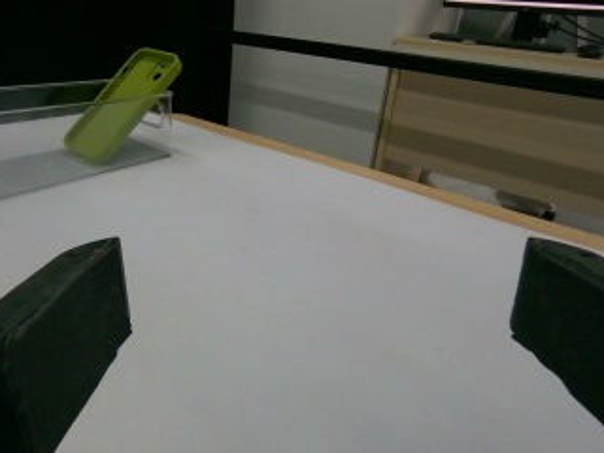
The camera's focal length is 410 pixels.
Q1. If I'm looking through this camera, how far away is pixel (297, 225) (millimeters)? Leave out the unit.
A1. 357

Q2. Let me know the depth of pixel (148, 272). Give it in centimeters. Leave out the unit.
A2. 27.0

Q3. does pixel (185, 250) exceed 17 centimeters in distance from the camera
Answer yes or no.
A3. Yes.

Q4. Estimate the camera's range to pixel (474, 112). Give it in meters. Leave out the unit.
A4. 1.350

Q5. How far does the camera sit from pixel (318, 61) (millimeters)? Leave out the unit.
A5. 1565

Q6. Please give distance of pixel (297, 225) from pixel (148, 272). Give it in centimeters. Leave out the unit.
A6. 13.5

